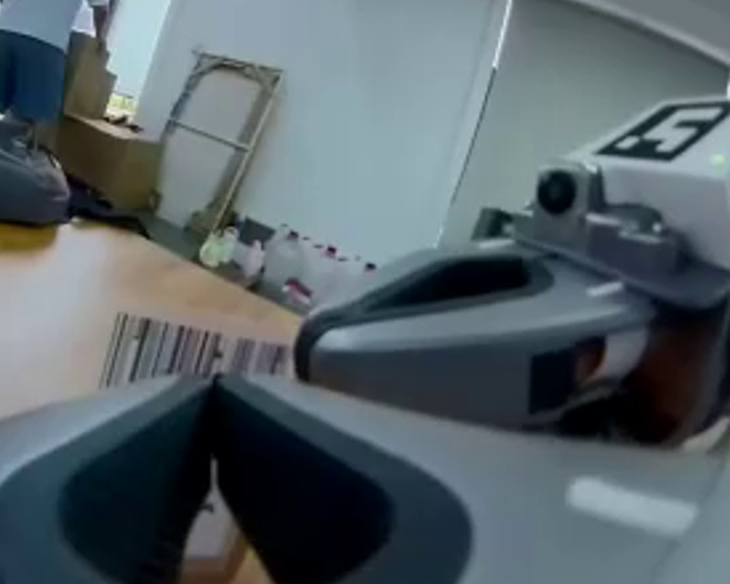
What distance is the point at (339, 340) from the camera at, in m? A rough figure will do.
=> Somewhere near 0.12m.
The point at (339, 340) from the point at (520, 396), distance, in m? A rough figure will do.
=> About 0.05m, straight-line.
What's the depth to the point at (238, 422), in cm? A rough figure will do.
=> It's 10cm away.
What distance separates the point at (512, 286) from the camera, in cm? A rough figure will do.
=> It's roughly 17cm from the lens.
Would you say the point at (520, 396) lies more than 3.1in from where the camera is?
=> yes
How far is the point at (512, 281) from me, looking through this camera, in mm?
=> About 172mm from the camera.
